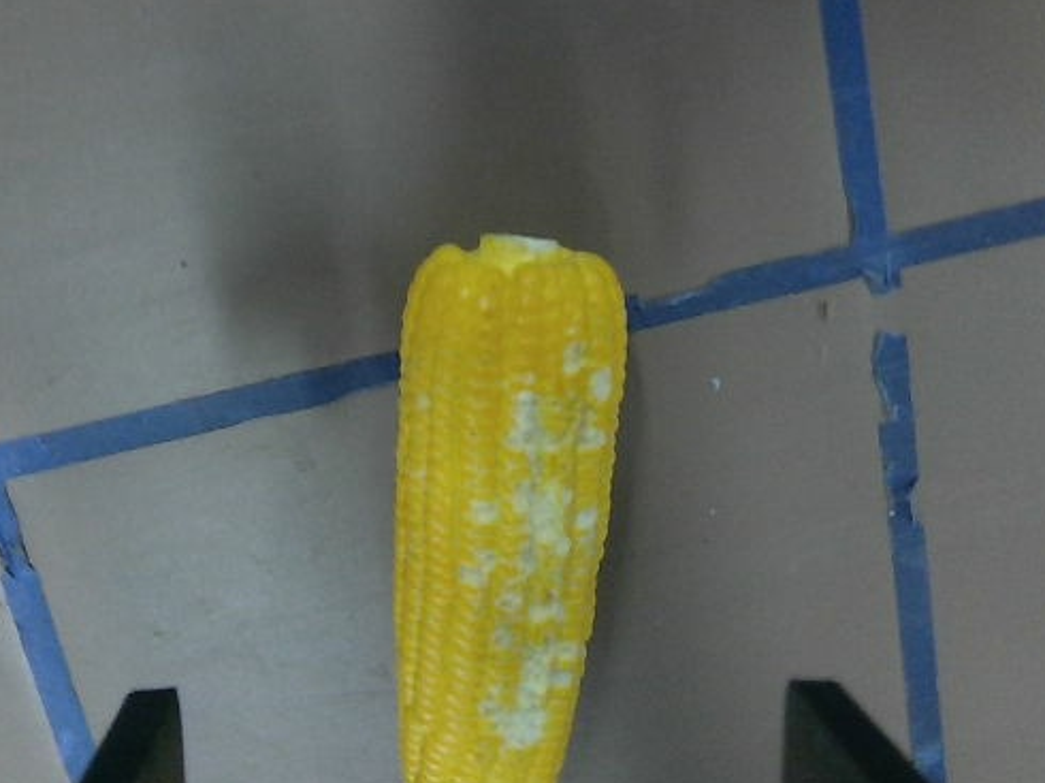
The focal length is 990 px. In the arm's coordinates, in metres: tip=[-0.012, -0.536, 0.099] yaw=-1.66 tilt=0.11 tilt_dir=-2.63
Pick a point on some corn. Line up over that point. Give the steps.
Corn: at (512, 327)
Spot straight below the gripper: (437, 551)
Error right in the image ~ 0.015 m
Error up in the image ~ 0.052 m
Image right, in the arm's axes = (cos(yaw), sin(yaw)) = (cos(-1.66), sin(-1.66)) = (-0.089, -0.996)
Image up, in the arm's axes = (-sin(yaw), cos(yaw)) = (0.996, -0.089)
Move = error right * image right + error up * image up = 0.015 * (-0.089, -0.996) + 0.052 * (0.996, -0.089) = (0.050, -0.020) m
Goal = tip + move = (-0.012, -0.536) + (0.050, -0.020) = (0.038, -0.556) m
Length of the move = sqrt(0.050**2 + (-0.020)**2) = 0.054 m
Lined up before moving (within 0.02 m)? 0.054 >= 0.02, so no
